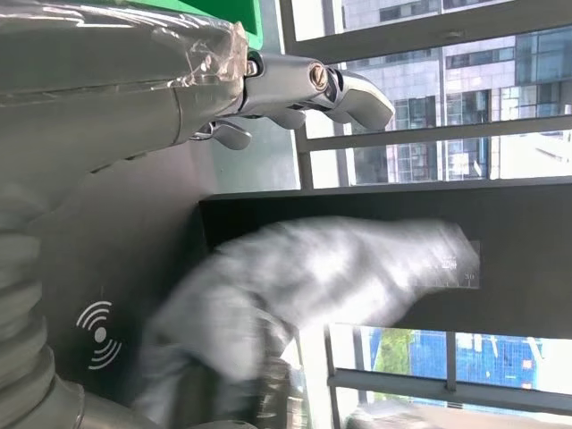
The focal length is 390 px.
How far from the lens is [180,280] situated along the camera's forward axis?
0.401 meters

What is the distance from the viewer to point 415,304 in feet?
1.194

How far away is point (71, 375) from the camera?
0.270 meters

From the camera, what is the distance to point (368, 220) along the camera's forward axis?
0.361 metres

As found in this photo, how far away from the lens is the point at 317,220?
37.9 centimetres

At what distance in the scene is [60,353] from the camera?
0.261 metres
